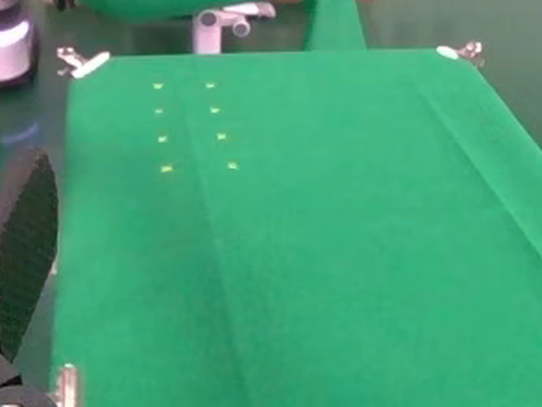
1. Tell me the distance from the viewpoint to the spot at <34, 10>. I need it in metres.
2.240 metres
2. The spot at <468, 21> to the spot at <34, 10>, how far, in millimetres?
1266 millimetres
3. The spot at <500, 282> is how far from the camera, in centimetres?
75.9 centimetres
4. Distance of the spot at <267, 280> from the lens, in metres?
0.754 metres
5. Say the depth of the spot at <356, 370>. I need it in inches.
26.6 inches
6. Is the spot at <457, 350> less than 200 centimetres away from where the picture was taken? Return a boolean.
true
